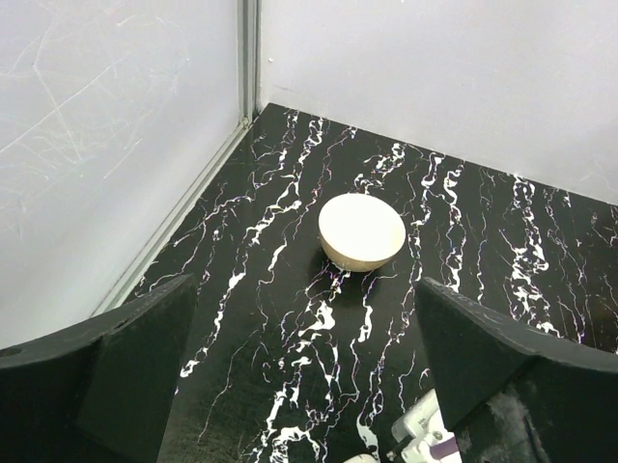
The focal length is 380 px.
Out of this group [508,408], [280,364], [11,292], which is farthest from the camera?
[280,364]

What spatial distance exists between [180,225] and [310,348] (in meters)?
0.255

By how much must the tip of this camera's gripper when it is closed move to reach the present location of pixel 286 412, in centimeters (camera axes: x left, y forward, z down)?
(2.4, 25.0, 17.0)

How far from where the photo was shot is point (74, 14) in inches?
12.62

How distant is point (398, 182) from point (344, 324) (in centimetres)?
29.2

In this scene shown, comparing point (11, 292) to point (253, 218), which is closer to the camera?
point (11, 292)

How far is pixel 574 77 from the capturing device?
1.827ft

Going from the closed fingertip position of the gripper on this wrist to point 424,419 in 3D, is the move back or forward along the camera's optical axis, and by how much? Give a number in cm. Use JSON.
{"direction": "forward", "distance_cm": 8.5}

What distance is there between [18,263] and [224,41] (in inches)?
16.83

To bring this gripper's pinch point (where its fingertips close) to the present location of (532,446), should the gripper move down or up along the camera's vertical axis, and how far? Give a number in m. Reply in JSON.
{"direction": "down", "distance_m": 0.022}

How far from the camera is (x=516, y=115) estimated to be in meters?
0.624

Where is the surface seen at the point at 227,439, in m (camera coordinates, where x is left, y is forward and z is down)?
(0.084, 0.377, 0.206)

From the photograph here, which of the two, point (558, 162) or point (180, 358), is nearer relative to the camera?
point (180, 358)

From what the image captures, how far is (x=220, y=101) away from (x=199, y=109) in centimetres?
7.2

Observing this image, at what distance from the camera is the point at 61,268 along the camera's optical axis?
0.403m

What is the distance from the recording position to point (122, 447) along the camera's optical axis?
3.60 inches

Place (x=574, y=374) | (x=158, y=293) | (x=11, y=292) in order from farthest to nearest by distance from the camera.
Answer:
(x=11, y=292), (x=158, y=293), (x=574, y=374)

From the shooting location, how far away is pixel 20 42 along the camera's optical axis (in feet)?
0.936

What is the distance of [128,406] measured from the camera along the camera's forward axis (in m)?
0.094

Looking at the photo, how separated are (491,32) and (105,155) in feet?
1.803

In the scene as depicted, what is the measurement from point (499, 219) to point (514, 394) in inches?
24.24

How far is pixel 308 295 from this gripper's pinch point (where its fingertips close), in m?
0.347

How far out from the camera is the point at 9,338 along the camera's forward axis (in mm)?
364

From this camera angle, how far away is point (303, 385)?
0.420m

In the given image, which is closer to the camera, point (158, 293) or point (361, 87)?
point (158, 293)

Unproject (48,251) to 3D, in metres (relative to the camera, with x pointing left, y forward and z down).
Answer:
(0.265, 0.377, 0.016)

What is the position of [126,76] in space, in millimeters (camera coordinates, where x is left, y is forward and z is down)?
(199, 403, -171)
